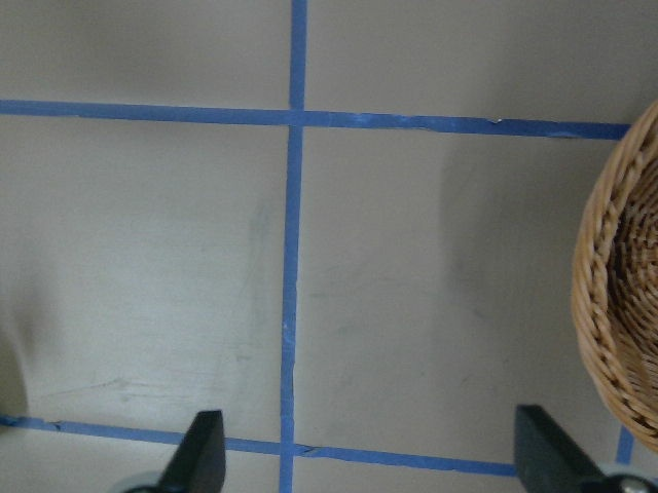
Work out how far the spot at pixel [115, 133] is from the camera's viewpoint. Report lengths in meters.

0.322m.

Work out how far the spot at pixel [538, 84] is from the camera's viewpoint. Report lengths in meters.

0.294m.

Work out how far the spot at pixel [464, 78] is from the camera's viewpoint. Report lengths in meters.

0.297m.

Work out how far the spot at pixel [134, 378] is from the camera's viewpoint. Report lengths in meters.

0.353m.

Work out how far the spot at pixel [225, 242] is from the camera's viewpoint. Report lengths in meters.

0.328m.

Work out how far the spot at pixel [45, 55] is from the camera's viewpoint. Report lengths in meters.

0.318m.

